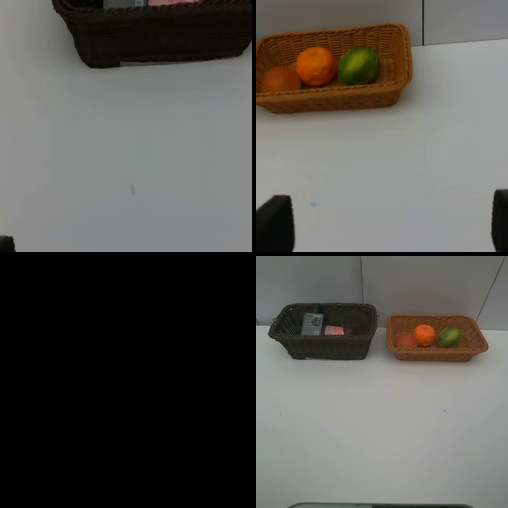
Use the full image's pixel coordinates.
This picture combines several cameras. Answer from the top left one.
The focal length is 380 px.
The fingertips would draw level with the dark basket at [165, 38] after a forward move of 410 millimeters.
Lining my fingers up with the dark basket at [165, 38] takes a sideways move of 52 millimeters to the right.
